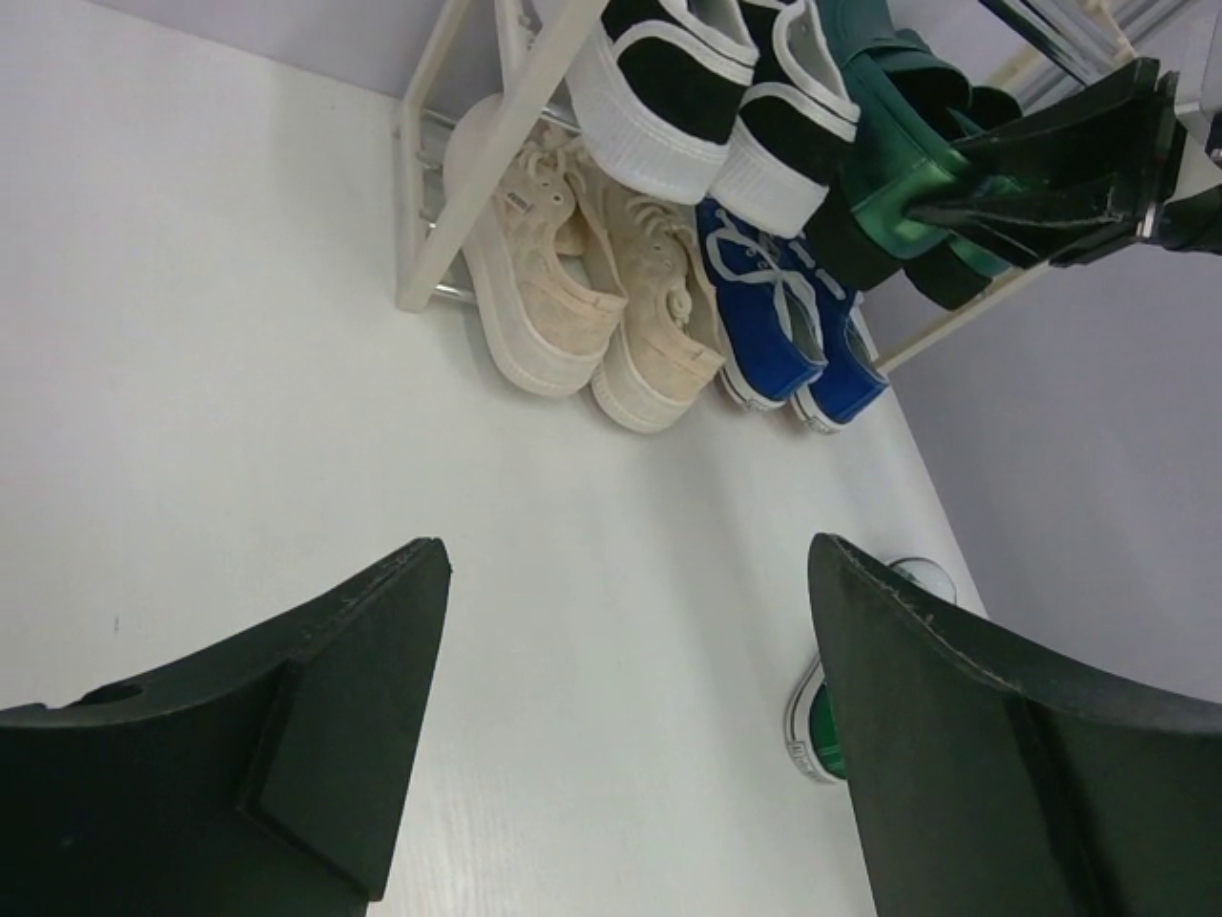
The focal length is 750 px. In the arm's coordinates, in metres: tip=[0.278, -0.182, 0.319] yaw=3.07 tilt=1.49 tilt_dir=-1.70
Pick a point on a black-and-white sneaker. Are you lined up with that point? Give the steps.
Black-and-white sneaker: at (795, 128)
Going straight down, the gripper lands at: (288, 792)
Offset right in the picture ≈ 0.127 m
Offset up in the picture ≈ 0.302 m
Picture right, in the arm's axes = (cos(yaw), sin(yaw)) = (cos(3.07), sin(3.07)) = (-0.997, 0.072)
Picture up, in the arm's axes = (-sin(yaw), cos(yaw)) = (-0.072, -0.997)
Move = offset right * picture right + offset up * picture up = 0.127 * (-0.997, 0.072) + 0.302 * (-0.072, -0.997) = (-0.148, -0.292) m
Target = tip + move = (0.278, -0.182) + (-0.148, -0.292) = (0.130, -0.474) m
Distance to move = sqrt((-0.148)^2 + (-0.292)^2) = 0.327 m
Lined up (within 0.02 m)? 0.327 >= 0.02, so no
